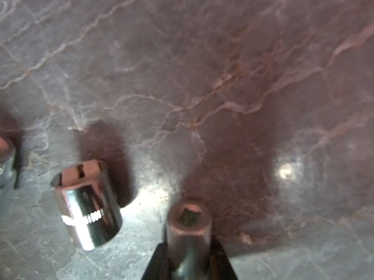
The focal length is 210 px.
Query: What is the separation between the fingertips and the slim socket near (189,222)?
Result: It's 1.0 in.
